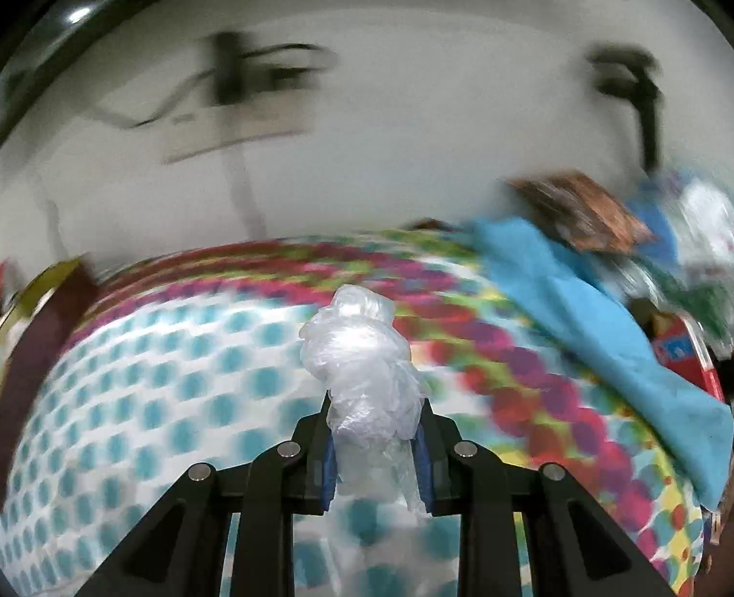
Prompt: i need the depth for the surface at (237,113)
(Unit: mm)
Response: 231

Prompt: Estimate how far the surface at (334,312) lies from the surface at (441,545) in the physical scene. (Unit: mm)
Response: 117

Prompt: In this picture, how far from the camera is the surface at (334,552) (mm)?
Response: 97

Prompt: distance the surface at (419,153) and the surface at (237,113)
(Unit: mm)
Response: 186

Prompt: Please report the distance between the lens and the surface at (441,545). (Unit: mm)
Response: 96

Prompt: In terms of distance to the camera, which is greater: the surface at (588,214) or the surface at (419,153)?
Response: surface at (419,153)

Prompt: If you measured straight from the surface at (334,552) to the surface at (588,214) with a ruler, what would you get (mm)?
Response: 300

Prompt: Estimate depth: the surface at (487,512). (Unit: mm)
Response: 48

